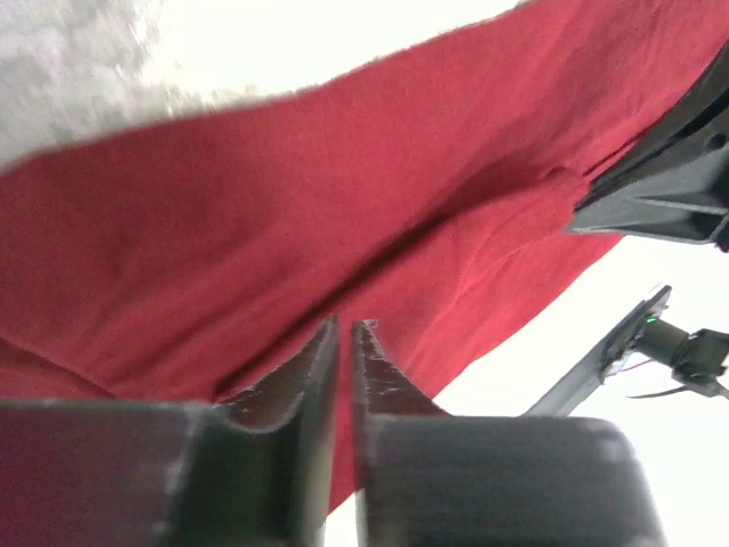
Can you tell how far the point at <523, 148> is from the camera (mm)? Approx. 281 mm
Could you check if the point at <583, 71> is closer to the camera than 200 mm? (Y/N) N
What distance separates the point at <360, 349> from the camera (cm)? Approx. 11.3 cm
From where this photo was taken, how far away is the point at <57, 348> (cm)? Approx. 14.8 cm
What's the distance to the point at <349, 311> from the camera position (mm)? Approx. 224 mm
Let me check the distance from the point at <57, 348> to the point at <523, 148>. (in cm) Approx. 26.5 cm
